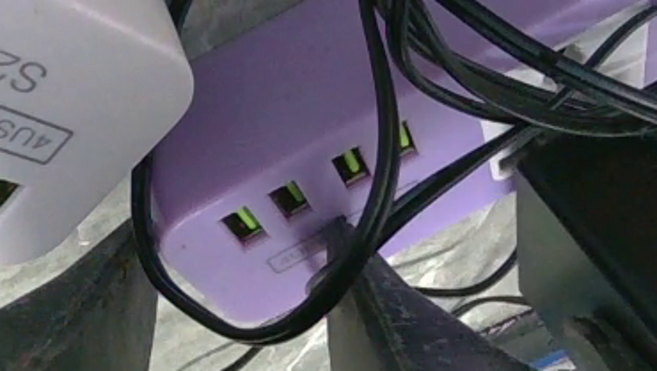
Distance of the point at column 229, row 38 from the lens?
0.142 meters

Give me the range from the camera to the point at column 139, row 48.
0.096 meters

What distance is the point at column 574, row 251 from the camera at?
0.136 meters

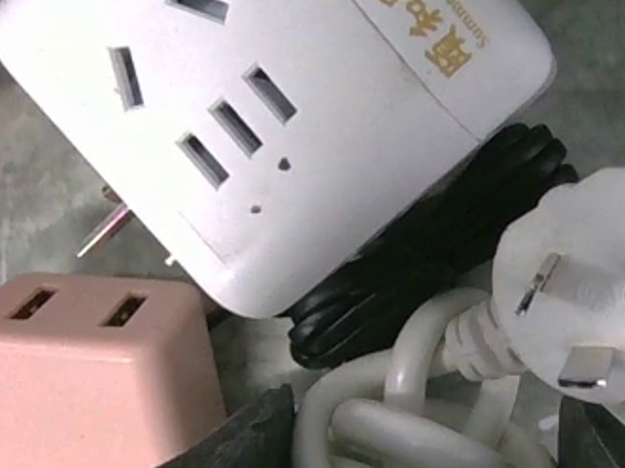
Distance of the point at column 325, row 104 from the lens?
0.106 meters

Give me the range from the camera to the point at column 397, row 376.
0.130 meters

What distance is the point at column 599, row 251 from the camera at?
0.116 meters

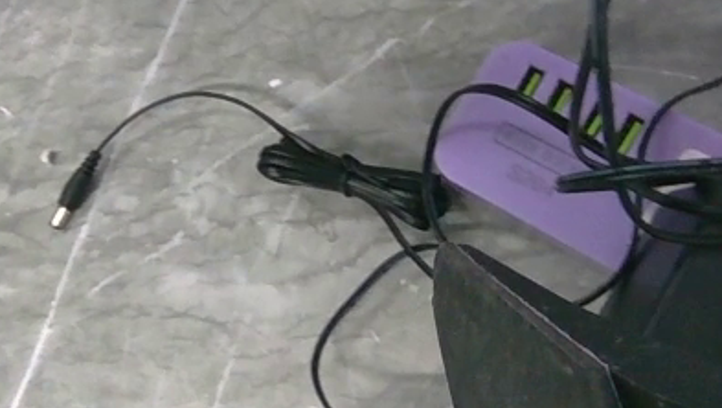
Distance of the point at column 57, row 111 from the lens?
0.309 meters

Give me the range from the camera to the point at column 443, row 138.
0.255 meters

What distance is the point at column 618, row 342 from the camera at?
0.102 meters

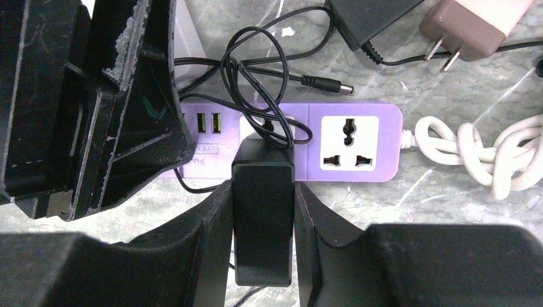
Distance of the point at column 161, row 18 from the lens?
0.093 meters

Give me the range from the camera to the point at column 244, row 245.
0.138 meters

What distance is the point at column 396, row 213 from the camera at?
0.208 meters

